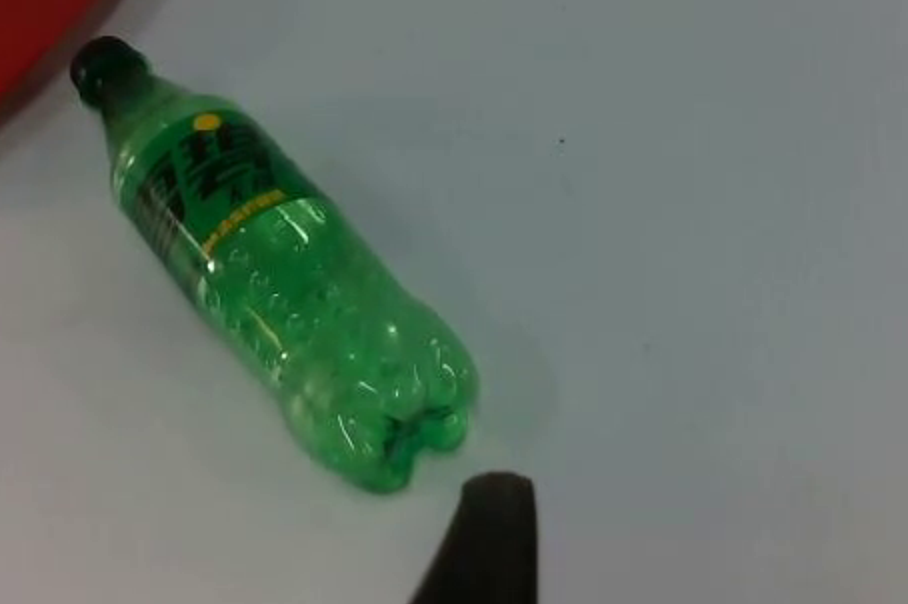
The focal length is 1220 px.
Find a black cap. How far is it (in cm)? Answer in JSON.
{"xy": [109, 59], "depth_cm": 52.0}
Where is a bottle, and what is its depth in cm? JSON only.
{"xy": [371, 377], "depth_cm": 40.8}
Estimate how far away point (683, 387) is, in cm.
44.9
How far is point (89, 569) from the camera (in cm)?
41.5
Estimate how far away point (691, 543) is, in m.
0.41
